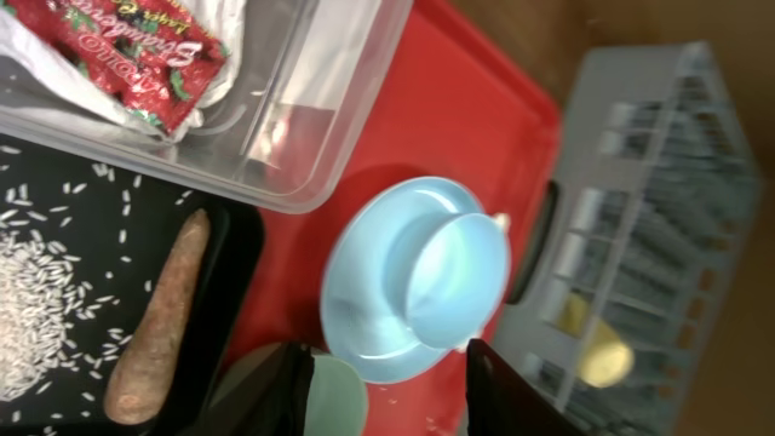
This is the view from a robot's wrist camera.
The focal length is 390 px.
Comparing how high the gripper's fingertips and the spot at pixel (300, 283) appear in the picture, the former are lower.
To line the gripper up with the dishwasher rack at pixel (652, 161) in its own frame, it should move 9.9 inches right and 1.7 inches down.
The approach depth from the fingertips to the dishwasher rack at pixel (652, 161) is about 11.3 inches.
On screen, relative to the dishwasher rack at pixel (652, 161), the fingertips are lower.
